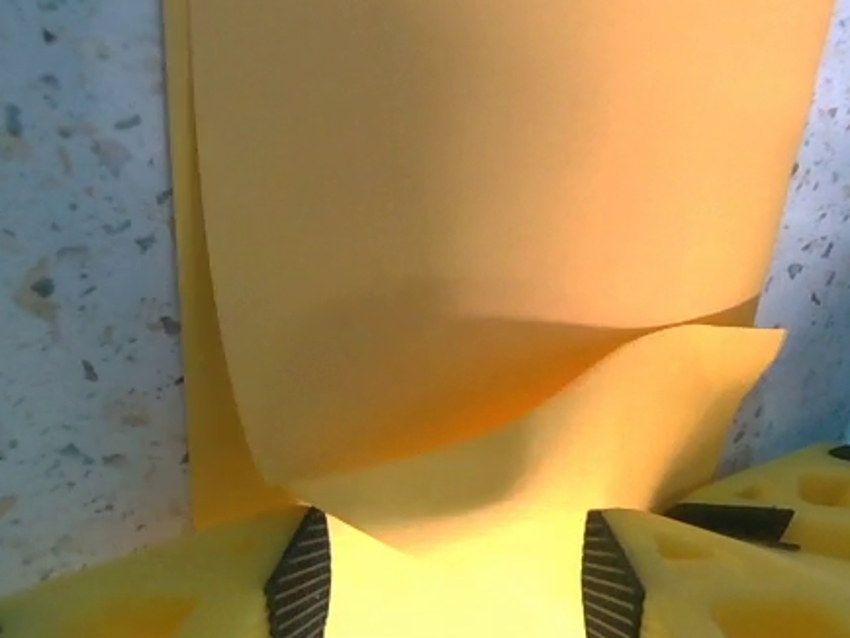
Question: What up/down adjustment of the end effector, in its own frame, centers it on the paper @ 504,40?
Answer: 5.5 cm up

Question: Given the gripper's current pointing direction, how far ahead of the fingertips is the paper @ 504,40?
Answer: 2.6 cm

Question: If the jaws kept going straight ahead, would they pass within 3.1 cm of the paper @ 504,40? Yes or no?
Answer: no

